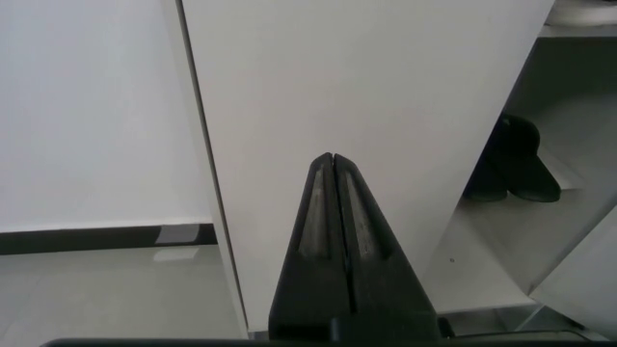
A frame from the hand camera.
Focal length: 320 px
Depth check: is the point at x=151, y=147 in front of the point at x=388, y=55 from the camera's point of view?
a. No b. Yes
a

farther from camera: the point at x=586, y=45 than the point at x=118, y=142?
a. Yes b. No
b

depth from camera for the point at x=95, y=234
a. 68 cm b. 130 cm c. 248 cm d. 472 cm
a

what is distance of the point at x=507, y=289 to the camera
a. 55 cm b. 25 cm c. 17 cm d. 37 cm
a

How much distance separates the camera from the point at x=467, y=125?
a. 43 cm b. 95 cm c. 28 cm d. 64 cm
c

how far is the point at x=507, y=289 from the point at x=95, y=234 in real life
a. 786 cm b. 83 cm c. 176 cm d. 372 cm
b

